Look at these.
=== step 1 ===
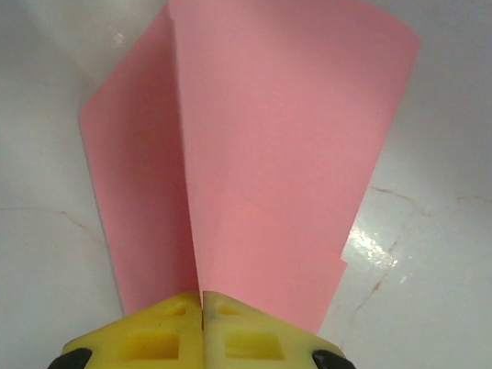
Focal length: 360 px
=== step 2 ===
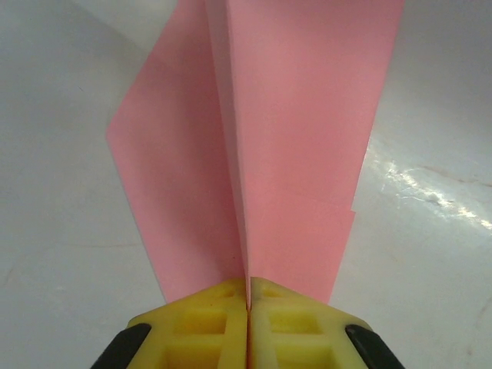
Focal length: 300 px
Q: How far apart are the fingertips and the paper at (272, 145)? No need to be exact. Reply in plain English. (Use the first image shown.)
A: The distance separating the paper at (272, 145) from the fingertips is 6 cm.
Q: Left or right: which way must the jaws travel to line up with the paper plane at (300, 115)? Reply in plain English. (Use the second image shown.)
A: Aligning the TCP with the paper plane at (300, 115) requires a shift to the right.
